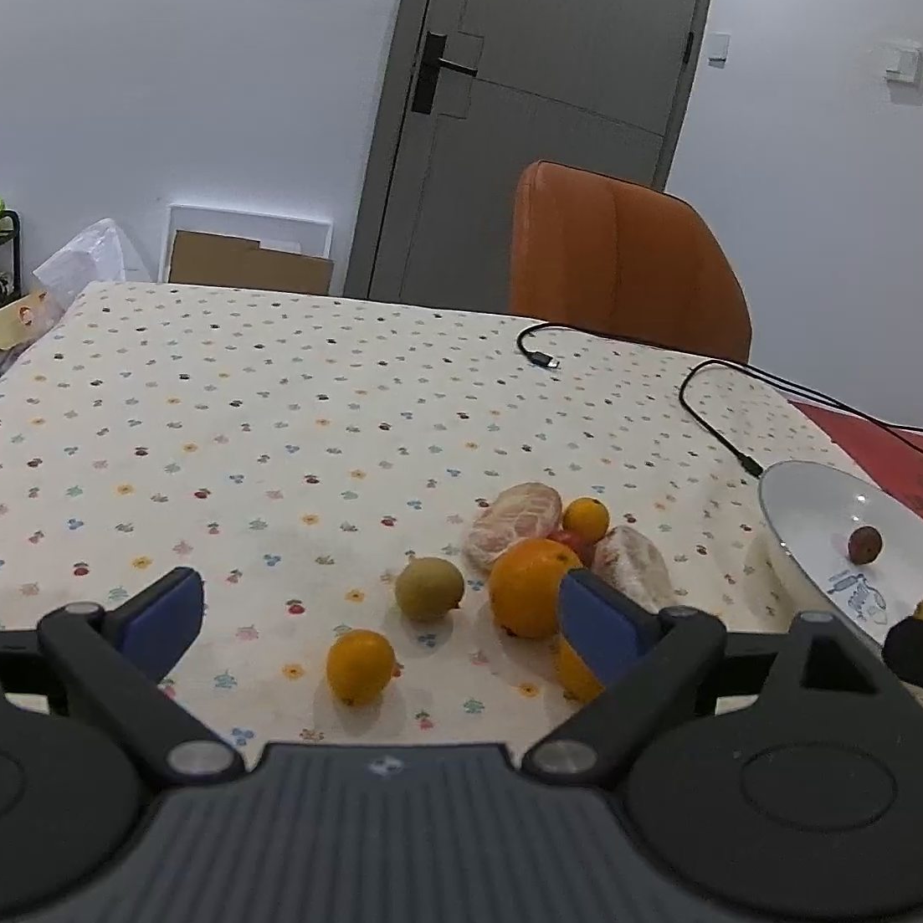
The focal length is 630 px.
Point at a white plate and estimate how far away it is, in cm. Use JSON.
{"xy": [816, 505], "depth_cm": 34.5}
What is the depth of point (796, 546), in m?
0.319
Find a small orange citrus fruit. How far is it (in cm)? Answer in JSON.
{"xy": [360, 660], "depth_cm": 19.5}
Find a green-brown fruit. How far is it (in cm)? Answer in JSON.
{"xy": [430, 588], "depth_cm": 23.3}
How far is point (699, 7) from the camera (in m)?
1.355
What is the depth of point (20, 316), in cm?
145.2
